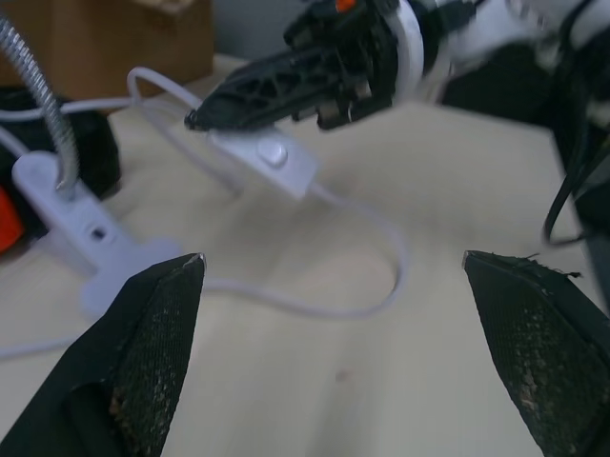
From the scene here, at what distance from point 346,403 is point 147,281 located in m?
0.16

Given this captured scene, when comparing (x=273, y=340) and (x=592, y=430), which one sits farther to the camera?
(x=273, y=340)

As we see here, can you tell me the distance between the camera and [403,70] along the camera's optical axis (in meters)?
0.20

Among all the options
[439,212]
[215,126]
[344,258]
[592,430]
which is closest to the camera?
[592,430]

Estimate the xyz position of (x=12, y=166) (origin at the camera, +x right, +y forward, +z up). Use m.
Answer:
(-0.183, 0.233, 0.040)

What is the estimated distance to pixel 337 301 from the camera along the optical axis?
0.842 feet

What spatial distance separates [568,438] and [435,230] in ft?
0.91

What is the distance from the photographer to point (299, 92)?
0.602 ft

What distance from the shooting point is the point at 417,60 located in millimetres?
204

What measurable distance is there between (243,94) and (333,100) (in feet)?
0.18

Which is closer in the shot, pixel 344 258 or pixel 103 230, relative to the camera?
pixel 103 230

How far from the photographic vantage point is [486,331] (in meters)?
0.09

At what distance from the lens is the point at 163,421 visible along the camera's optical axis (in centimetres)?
7.1

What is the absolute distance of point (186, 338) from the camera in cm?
8.7

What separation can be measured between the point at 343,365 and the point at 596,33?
25.4cm

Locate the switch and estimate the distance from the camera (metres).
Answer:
(271, 157), 0.189 metres

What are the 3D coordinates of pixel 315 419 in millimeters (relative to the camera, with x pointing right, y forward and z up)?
(5, 195, -99)

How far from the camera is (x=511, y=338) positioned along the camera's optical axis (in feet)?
0.26
